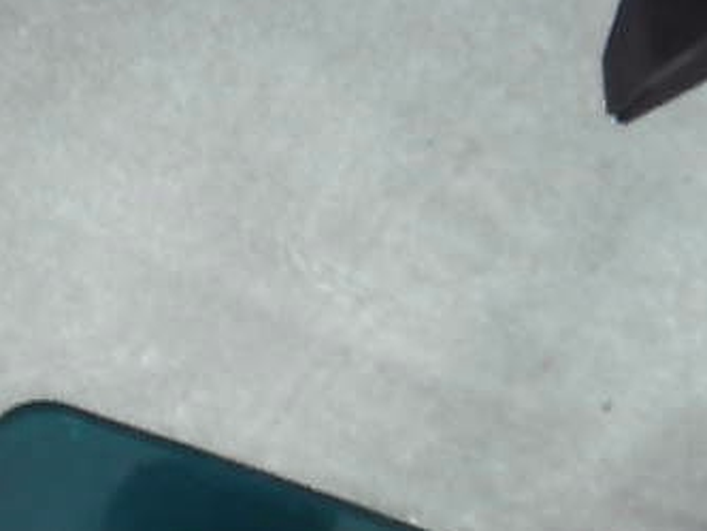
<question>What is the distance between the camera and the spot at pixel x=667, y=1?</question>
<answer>4 inches, roughly.</answer>
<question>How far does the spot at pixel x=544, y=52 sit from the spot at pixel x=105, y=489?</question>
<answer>Somewhere around 10 inches.</answer>
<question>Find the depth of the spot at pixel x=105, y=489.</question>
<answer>Roughly 16 inches.</answer>
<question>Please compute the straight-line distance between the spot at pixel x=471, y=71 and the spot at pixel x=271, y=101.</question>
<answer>Just about 3 inches.</answer>
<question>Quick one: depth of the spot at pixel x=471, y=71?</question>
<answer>Maybe 14 inches.</answer>
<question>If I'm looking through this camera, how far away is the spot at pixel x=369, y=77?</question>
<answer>The spot at pixel x=369, y=77 sits about 14 inches away.</answer>
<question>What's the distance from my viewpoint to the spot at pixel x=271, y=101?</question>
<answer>It's 14 inches away.</answer>
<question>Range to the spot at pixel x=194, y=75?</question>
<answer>Looks like 13 inches.</answer>
